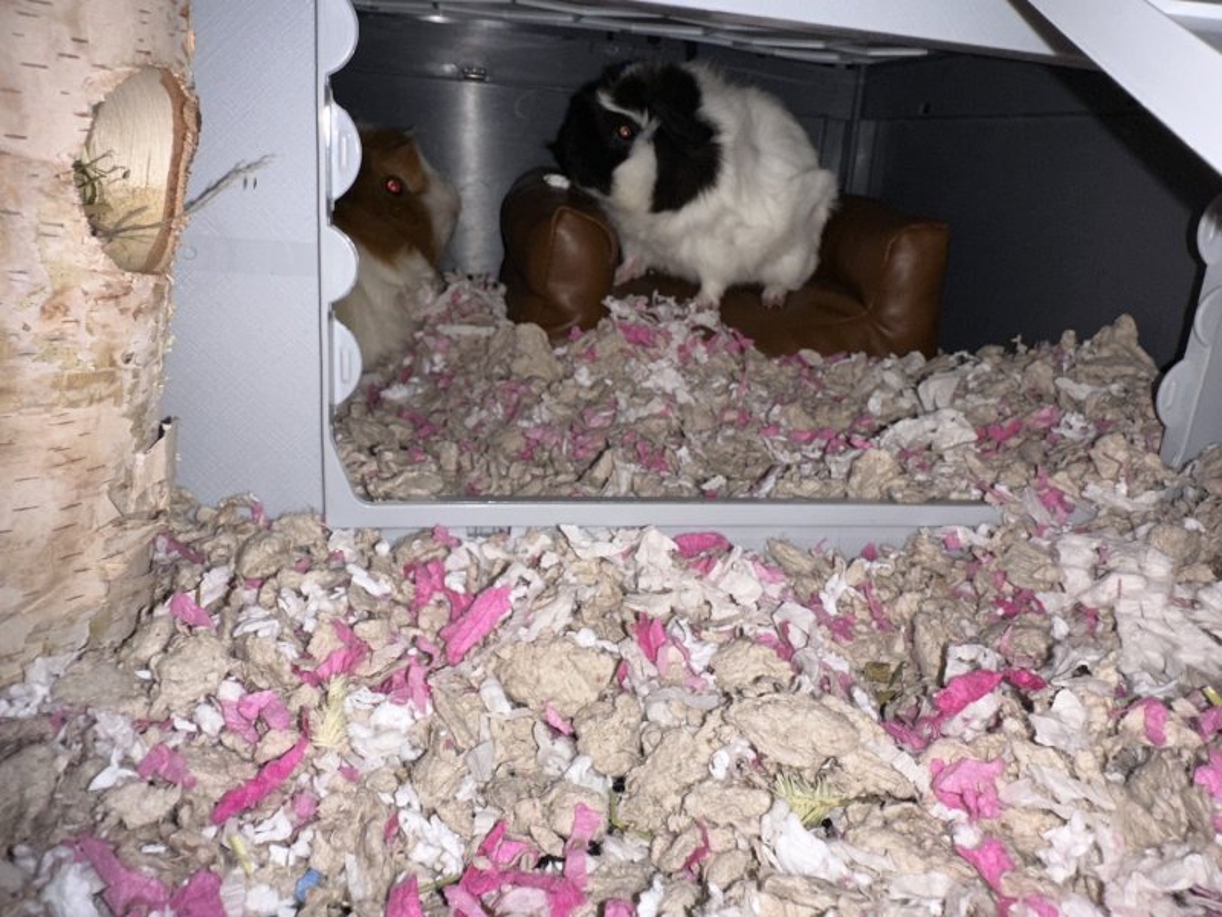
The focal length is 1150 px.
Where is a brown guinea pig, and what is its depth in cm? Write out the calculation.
Pixel: (393, 239)
Edge pixels: (381, 361), (402, 132)
Span in pixels = sqrt((402 - 381)^2 + (361 - 132)^2) = 230 px
Real span ≈ 16.3 cm
Distance from the camera = focal length * real span / span in pixels = 1150 * 16.3 / 230 = 81.5 cm
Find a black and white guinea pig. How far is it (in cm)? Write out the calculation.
Pixel: (700, 178)
Edge pixels: (575, 95), (816, 254)
Span in pixels = sqrt((816 - 575)^2 + (254 - 95)^2) = 289 px
Real span ≈ 20.4 cm
Distance from the camera = focal length * real span / span in pixels = 1150 * 20.4 / 289 = 81.2 cm
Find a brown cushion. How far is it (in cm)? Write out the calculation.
Pixel: (813, 317)
Edge pixels: (504, 259), (938, 295)
Span in pixels = sqrt((938 - 504)^2 + (295 - 259)^2) = 435 px
Real span ≈ 29.8 cm
Distance from the camera = focal length * real span / span in pixels = 1150 * 29.8 / 435 = 78.8 cm
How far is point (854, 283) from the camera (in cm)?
80.5
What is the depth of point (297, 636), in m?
0.47
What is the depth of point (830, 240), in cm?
83.3
